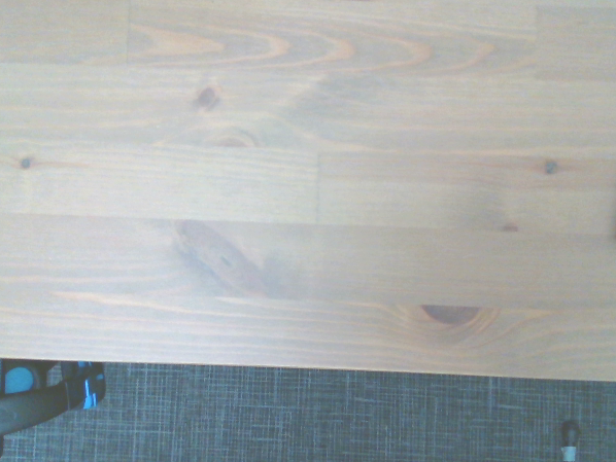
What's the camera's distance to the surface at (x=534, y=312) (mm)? 376
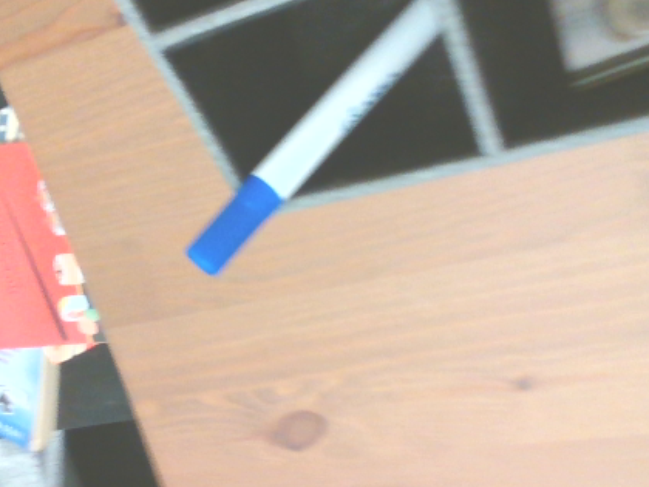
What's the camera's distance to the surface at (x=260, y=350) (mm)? 455
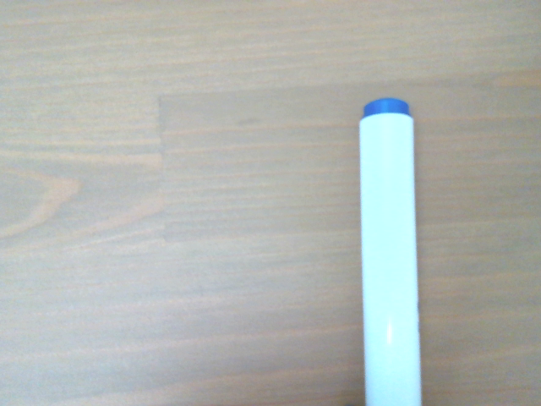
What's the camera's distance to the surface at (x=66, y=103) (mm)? 165
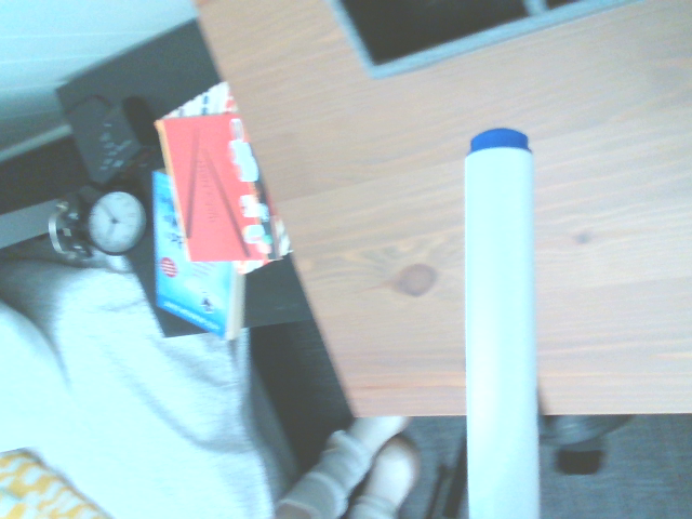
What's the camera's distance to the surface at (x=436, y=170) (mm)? 413
